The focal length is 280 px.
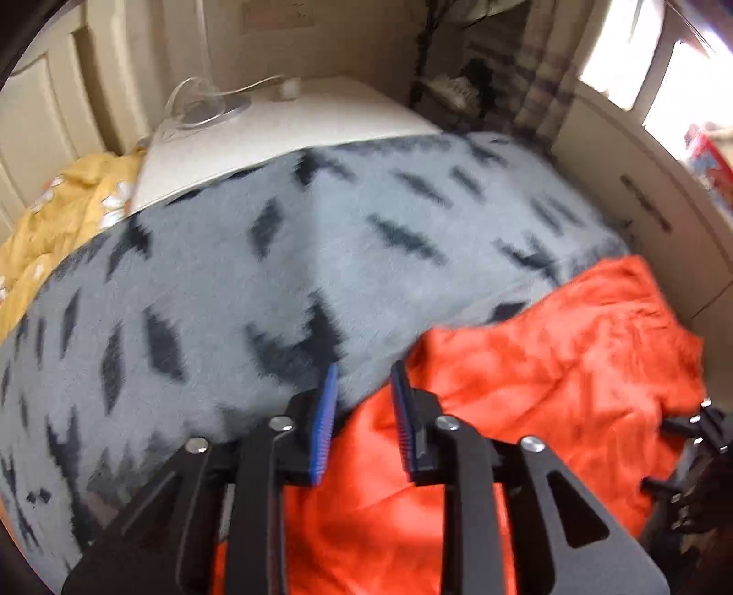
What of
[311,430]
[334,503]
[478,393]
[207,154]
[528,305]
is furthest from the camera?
[207,154]

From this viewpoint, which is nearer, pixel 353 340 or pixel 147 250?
pixel 353 340

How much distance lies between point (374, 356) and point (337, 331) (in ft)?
0.089

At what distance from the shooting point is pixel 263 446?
0.064 metres

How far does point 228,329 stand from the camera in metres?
0.172

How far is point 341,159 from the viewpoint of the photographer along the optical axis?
284mm

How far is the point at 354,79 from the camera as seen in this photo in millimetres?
564

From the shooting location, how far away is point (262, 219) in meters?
0.227

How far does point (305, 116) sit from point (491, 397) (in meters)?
0.507

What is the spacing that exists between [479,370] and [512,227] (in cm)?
17.2

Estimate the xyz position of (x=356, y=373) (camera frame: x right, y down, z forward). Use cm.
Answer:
(-0.5, 4.2, 16.3)

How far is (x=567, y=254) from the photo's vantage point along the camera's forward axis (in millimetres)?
245

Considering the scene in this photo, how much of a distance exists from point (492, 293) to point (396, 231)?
0.305 feet

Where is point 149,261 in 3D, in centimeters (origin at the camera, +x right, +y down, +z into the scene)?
(-19.4, -3.7, 19.9)

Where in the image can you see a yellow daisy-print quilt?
(58, 209)

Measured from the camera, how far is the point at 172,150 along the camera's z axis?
36.5 cm

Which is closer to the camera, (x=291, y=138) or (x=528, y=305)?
(x=528, y=305)

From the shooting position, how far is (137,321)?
0.168 m
